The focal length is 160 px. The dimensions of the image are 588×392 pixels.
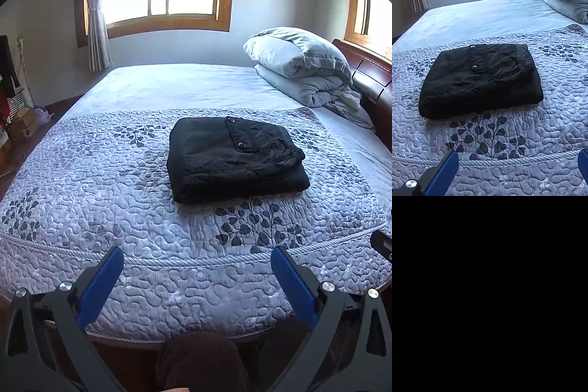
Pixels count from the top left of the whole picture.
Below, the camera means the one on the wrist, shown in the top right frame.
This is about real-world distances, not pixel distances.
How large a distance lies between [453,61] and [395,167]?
0.351 m

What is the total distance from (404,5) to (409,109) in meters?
2.293

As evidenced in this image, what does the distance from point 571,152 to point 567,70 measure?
30.0cm

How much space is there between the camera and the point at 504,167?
322 mm

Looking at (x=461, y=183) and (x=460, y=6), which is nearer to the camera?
(x=461, y=183)

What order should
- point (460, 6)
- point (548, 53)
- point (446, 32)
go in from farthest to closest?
point (460, 6) → point (446, 32) → point (548, 53)

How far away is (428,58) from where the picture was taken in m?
0.725

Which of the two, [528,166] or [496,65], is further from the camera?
[496,65]

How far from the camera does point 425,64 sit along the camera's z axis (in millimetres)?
680

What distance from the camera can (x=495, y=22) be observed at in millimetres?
951

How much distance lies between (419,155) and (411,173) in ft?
0.171

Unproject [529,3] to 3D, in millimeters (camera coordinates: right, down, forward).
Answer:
(314, -847, 1192)

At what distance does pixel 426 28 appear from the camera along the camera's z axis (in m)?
1.102

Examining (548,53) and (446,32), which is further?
(446,32)

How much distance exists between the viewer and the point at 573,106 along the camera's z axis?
15.07 inches

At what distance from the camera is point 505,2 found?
129.3 cm

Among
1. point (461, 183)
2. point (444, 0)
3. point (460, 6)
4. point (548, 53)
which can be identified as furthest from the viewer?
point (444, 0)

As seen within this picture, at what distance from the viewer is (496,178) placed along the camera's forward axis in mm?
308

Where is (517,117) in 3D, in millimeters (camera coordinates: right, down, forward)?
(71, 50, 396)

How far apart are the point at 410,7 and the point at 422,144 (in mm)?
2396

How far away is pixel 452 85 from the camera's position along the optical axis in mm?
402

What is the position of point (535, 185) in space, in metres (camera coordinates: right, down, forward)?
(0.088, 0.178, 0.279)

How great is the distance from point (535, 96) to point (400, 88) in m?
0.527
